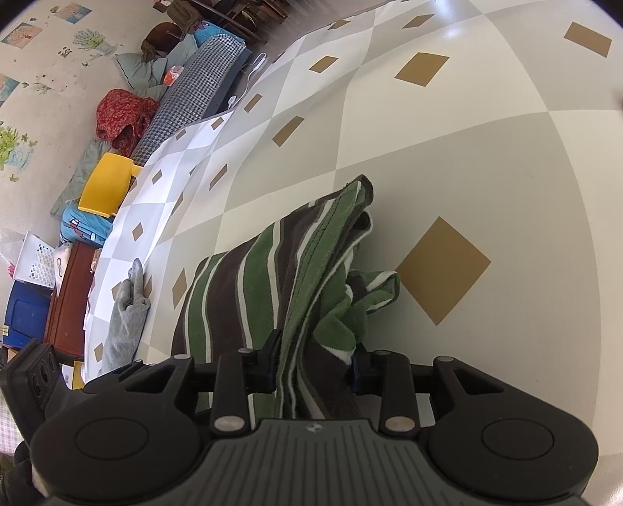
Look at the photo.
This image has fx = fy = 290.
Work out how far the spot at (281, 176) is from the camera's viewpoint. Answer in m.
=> Approximately 0.284 metres
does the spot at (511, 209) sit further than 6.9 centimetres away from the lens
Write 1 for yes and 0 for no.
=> 1
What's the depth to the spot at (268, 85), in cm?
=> Approximately 47.8 centimetres
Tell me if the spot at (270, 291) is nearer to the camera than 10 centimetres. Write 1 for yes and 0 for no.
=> 0
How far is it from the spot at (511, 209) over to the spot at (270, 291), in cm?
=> Approximately 14.4 centimetres
